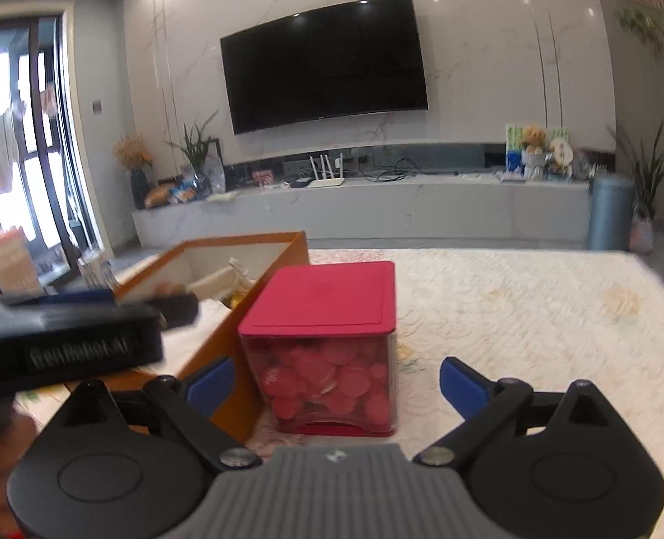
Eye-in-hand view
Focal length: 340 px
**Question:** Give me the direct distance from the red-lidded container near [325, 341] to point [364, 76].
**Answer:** Close to 1.79 m.

